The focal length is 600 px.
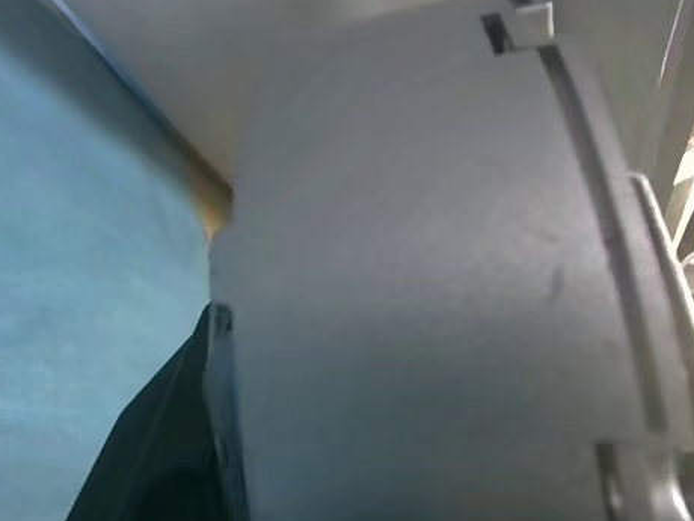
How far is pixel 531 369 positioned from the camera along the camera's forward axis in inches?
2.36

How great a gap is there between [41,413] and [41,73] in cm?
30.7

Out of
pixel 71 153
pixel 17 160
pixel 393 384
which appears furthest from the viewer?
pixel 71 153

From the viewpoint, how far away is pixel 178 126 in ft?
2.289

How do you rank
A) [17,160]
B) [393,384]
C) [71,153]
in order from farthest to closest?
[71,153]
[17,160]
[393,384]

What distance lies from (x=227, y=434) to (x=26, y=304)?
0.227m

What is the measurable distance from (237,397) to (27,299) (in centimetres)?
23.3

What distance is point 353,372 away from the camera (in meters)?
0.062

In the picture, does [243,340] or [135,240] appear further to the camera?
[135,240]

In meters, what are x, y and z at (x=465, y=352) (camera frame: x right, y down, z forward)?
(0.012, 0.009, 0.061)

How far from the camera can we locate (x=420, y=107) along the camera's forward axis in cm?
6.9

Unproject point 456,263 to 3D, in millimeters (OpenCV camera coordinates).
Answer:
(12, 0, 63)

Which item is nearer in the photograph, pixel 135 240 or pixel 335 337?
pixel 335 337

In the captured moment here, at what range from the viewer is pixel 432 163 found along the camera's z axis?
6.5 cm

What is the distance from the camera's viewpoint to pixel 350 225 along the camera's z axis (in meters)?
0.065

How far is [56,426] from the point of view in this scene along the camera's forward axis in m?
0.231

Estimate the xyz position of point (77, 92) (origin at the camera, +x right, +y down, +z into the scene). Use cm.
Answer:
(-22.0, -13.8, 48.5)

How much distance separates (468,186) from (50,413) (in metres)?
0.220

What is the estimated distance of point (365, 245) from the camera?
6.4 centimetres

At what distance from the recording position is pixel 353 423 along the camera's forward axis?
0.061 meters

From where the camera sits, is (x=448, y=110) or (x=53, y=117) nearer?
(x=448, y=110)

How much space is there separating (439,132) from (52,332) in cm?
24.3
